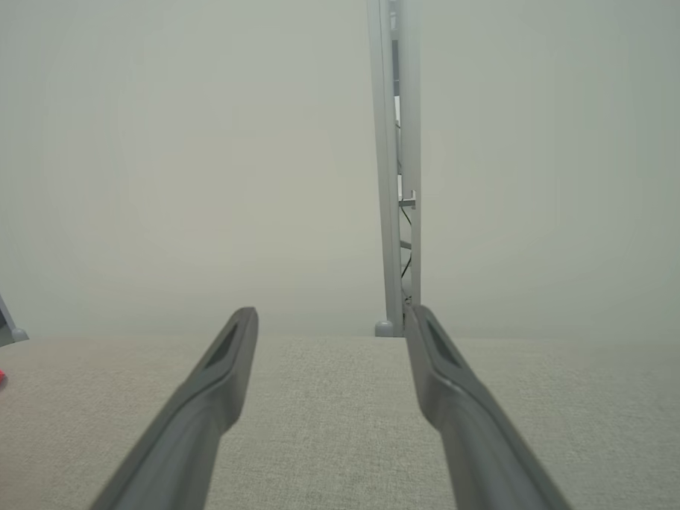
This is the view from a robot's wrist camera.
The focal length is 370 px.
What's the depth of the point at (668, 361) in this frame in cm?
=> 37.6 cm or so.
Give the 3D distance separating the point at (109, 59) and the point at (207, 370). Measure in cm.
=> Best guess: 80.8 cm.
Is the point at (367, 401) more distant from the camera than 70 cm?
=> No.
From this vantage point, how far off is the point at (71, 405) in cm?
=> 37.5 cm, roughly.
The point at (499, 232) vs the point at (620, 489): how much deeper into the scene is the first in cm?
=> by 43.2 cm
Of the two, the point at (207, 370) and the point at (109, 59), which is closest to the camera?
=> It's the point at (207, 370).
